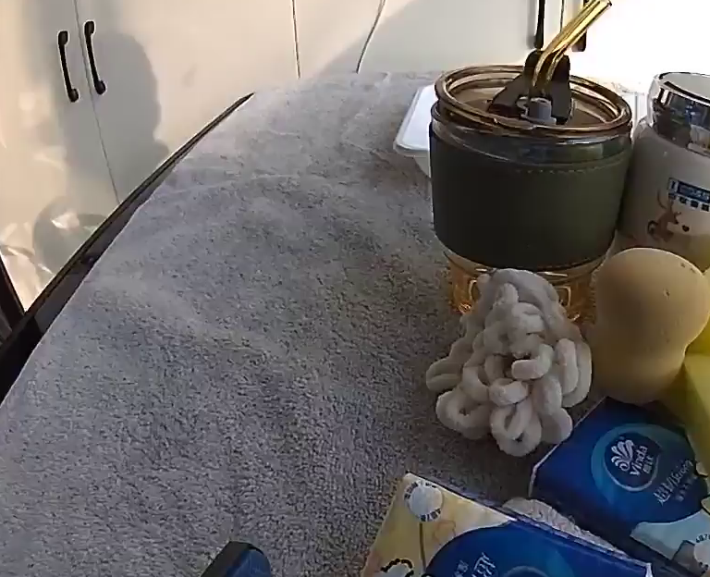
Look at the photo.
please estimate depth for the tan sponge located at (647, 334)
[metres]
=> The tan sponge located at (647, 334) sits about 0.167 m away.
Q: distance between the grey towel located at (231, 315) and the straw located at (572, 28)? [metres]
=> It comes to 0.222 m.
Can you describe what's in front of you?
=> A table covered with a grey cloth holds a lidded cup with a straw, a white looped bundle, a tan sponge-like object and blue packets, with pale cupboard doors behind.
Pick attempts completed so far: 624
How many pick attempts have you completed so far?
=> 624 pick attempts
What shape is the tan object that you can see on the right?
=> It is shaped like a peanut or gourd, with a narrower waist between two rounded ends.
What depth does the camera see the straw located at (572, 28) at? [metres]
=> Close to 0.212 m.
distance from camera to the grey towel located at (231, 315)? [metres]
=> Somewhere near 0.312 m.
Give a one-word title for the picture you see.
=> Tabletop
